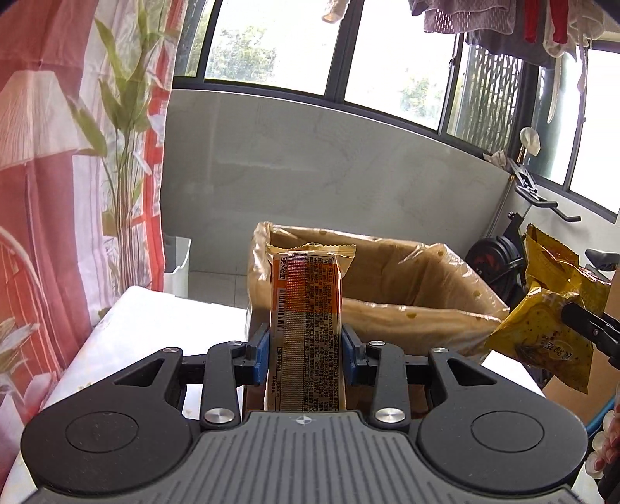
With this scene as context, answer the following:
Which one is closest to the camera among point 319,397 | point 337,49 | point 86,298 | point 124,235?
point 319,397

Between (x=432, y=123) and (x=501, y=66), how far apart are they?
96.2cm

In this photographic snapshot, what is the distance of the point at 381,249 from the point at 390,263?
2.8cm

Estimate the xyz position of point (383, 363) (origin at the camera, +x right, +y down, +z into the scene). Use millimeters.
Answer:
(26, 33, 88)

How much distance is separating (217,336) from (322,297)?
0.40 m

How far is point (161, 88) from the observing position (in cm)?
54.5

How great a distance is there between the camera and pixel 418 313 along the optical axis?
25.1 cm

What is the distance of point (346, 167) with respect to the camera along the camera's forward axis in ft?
4.79

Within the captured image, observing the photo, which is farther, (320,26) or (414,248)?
(320,26)

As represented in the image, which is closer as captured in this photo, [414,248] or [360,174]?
[414,248]

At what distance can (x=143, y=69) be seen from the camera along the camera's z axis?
1.425ft

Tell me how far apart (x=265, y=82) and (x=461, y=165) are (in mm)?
1262

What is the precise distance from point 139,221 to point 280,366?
2.113ft

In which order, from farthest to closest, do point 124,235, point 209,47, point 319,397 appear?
point 209,47 > point 124,235 > point 319,397

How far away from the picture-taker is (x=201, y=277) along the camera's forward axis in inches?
61.16

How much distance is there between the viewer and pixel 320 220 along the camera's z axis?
5.186ft

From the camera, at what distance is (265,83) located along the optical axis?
1.31 meters

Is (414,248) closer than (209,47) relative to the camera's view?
Yes

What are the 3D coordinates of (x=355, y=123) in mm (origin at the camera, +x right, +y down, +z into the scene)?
(265, -714, 1356)

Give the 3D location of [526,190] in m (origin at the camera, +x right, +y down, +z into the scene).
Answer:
(1.250, -0.408, 1.242)

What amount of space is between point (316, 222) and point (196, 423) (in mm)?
1549

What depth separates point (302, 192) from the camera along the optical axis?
1486 mm

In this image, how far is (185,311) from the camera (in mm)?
531
